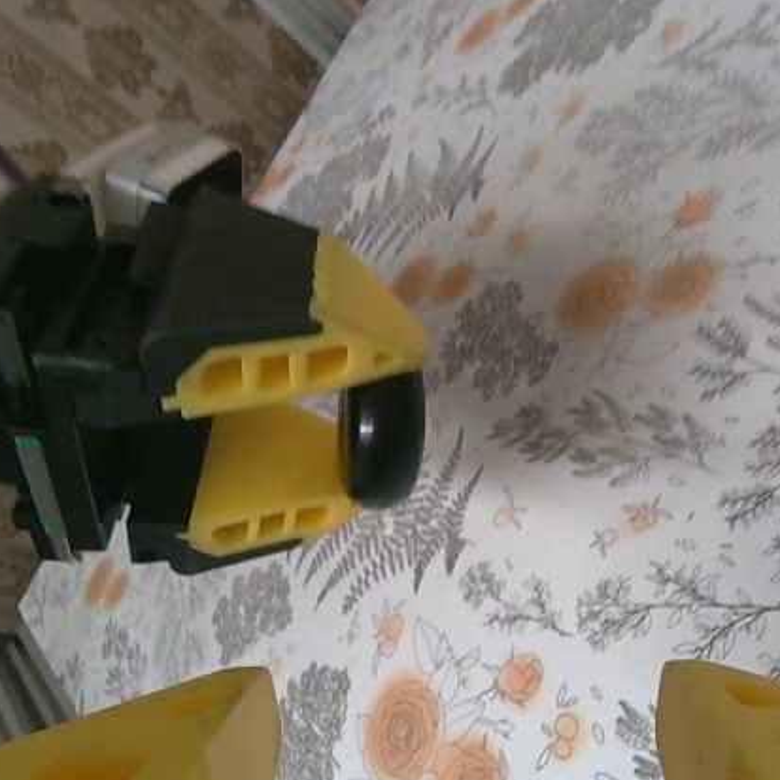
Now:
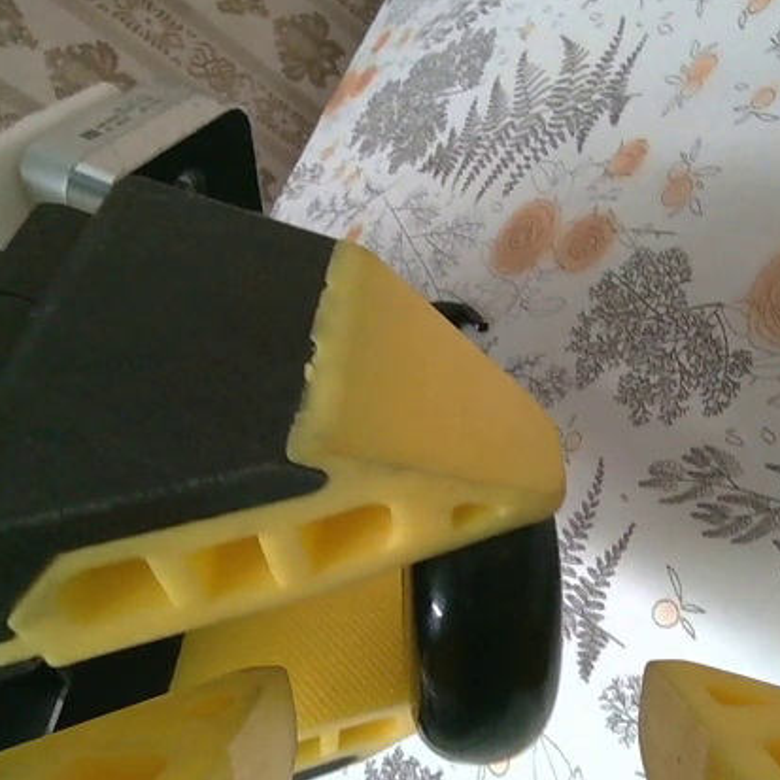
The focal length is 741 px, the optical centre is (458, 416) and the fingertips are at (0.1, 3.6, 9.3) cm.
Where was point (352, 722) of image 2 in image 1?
[305, 504]
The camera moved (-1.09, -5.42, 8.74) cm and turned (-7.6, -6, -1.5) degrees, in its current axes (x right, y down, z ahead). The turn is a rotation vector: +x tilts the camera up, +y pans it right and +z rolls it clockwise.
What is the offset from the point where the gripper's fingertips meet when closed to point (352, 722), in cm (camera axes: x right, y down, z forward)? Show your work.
Same point in image 1: (305, 504)
Lens distortion: small
Without the rotation = (305, 504) rotated by (7.6, 6, 1.5) degrees = (384, 402)
Parallax in y = 402 − 722 = -320 px
Pixels from centre = 402 − 416 = -14 px
Depth = (focal length × move down − pixels from centre × move ahead) / parallax = (741 × (-5.42) − (-14) × 8.74) / (-320) = (-4016.22 − (-122.36)) / (-320) = -3893.86 / (-320) = 12.2 cm
Right of the camera = (x − centre x) × depth / focal length = (352 − 458) × 12.2 / 741 = -1.7 cm
Down from the camera = (y − centre y) × depth / focal length = (722 − 416) × 12.2 / 741 = 5.0 cm
From the fingertips = (right, down, depth) − fingertips = (-1.7, 5.0, 12.2) − (0.1, 3.6, 9.3) = (-1.8, 1.4, 2.9) cm
Between the fingers? no
